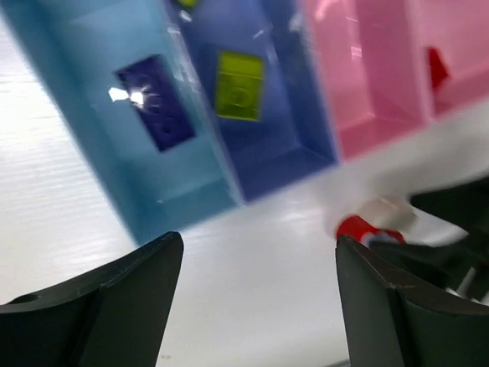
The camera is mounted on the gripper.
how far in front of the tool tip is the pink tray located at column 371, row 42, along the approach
approx. 18.2 cm
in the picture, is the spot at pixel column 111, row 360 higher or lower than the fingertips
lower
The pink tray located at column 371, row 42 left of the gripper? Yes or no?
no
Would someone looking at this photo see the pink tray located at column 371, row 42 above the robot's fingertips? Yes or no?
yes
